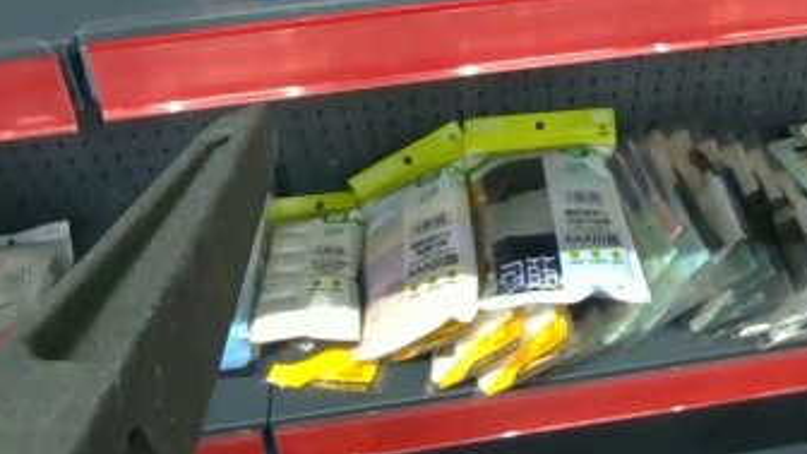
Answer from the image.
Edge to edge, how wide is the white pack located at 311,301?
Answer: about 8.7 cm
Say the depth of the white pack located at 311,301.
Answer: about 71.2 cm
